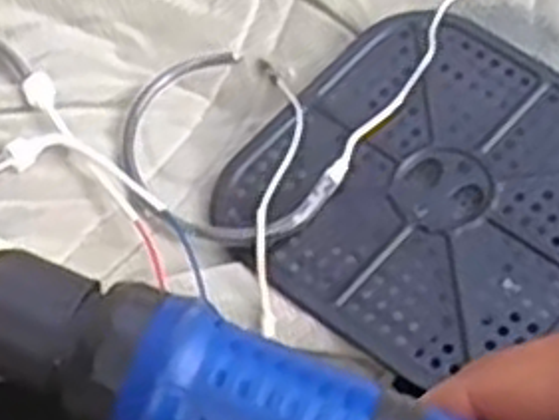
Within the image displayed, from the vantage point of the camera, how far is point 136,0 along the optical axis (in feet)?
2.43

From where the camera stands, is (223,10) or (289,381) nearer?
(289,381)

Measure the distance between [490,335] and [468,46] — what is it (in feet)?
0.65

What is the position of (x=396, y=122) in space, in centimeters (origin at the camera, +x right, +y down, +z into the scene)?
(7.0, -5.2, 71.2)

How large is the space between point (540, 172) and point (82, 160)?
10.34 inches

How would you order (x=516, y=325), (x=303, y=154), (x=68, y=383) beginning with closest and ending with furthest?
1. (x=68, y=383)
2. (x=516, y=325)
3. (x=303, y=154)

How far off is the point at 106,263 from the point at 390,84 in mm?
208

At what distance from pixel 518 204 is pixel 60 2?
30.4 centimetres

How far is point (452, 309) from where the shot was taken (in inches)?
25.35

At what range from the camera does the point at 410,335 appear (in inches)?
25.18

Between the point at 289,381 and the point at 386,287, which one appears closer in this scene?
the point at 289,381

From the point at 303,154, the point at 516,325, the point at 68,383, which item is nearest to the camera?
the point at 68,383

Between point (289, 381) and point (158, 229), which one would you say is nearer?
point (289, 381)

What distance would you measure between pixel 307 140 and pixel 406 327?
133mm

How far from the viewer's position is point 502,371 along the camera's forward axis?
11.56 inches

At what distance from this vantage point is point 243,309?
2.116 ft

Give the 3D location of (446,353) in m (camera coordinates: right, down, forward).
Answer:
(0.090, 0.077, 0.632)

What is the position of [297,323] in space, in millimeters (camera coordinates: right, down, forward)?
(10, 62, 645)

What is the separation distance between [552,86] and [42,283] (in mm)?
495

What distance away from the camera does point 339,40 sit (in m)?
0.77

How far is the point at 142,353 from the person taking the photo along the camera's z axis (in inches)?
10.97

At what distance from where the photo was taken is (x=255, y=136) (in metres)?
0.73

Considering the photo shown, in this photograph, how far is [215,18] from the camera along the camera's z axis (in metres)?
0.75
